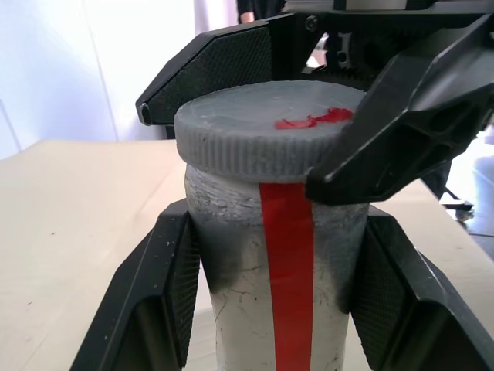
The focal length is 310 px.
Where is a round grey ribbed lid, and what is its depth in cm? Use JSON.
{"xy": [228, 133], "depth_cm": 5.8}
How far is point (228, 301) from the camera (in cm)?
7.8
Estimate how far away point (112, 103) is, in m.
0.893
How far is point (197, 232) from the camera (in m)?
0.077
